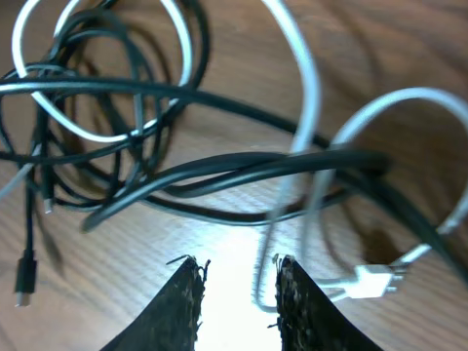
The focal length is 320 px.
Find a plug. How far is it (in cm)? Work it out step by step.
Pixel: (27, 263)
Endpoints: (22, 306), (29, 250)
Span in the image = sqrt((29 - 22)^2 + (306 - 250)^2) = 56 px
Physical span ≈ 3.6 cm
Depth = focal length * physical span / span in the image = 320 * 3.6 / 56 = 20.6 cm
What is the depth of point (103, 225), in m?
0.189
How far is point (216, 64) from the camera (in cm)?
16.1
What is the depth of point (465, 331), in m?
0.131
